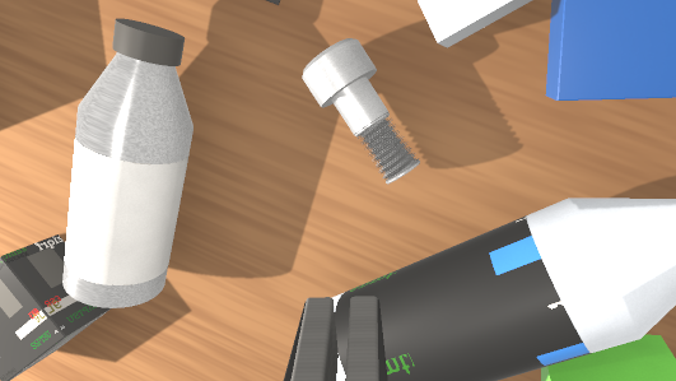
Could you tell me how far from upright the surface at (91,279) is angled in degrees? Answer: ~78 deg.
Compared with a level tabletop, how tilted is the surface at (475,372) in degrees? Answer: ~23 deg.
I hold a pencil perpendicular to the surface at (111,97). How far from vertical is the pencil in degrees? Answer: ~25 deg.
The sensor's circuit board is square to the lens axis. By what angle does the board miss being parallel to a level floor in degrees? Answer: ~24 deg.
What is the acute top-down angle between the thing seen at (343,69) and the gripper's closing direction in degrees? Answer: ~57 deg.
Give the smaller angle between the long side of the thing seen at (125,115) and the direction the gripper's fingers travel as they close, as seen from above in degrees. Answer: ~69 deg.
